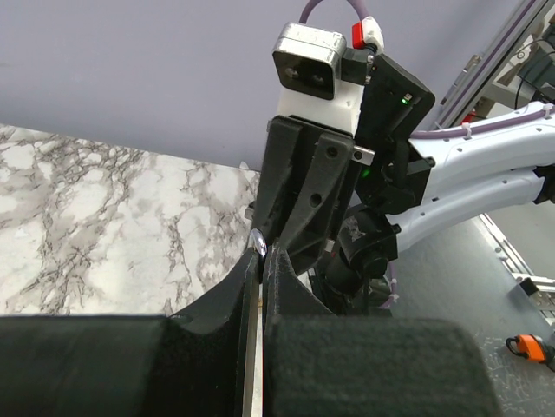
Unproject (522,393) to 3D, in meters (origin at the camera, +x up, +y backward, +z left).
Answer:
(-0.275, -0.516, -0.371)

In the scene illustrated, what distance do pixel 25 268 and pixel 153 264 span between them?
140 mm

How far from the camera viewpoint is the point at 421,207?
425 millimetres

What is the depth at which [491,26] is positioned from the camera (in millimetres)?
597

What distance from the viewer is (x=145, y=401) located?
3.0 centimetres

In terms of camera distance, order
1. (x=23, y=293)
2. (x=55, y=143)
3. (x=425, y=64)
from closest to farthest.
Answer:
(x=23, y=293) → (x=55, y=143) → (x=425, y=64)

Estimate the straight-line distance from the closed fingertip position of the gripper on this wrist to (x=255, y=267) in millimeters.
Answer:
31

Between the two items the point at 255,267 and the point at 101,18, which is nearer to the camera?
the point at 255,267

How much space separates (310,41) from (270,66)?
1.342 ft

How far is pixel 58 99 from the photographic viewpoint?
55.8cm

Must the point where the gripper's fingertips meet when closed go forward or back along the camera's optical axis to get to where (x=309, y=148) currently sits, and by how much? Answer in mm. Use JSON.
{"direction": "forward", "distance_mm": 83}

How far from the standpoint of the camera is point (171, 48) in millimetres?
535

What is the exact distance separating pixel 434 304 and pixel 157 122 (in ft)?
1.933

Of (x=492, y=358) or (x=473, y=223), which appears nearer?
(x=492, y=358)

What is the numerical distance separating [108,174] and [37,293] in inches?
8.64

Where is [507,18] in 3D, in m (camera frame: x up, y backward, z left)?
(0.337, -0.583, -0.394)

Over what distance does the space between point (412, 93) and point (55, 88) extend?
1.822ft

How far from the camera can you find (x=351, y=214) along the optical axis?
0.460 metres

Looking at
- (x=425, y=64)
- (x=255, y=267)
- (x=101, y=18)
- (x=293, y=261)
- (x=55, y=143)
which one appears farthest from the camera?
(x=425, y=64)

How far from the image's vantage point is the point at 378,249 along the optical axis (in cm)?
43.5

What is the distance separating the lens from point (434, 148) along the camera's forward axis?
0.362 m

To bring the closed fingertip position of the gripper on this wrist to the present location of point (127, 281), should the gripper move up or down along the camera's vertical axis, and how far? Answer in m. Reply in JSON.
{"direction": "down", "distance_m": 0.065}

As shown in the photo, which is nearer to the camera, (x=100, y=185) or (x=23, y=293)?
(x=23, y=293)

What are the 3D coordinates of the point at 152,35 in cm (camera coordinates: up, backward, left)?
(27.3, -51.8, 19.8)

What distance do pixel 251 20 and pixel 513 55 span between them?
1.531ft

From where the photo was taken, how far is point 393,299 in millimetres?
553

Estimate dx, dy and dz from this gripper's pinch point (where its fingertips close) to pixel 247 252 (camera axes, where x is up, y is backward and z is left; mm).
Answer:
(3, 14, 6)
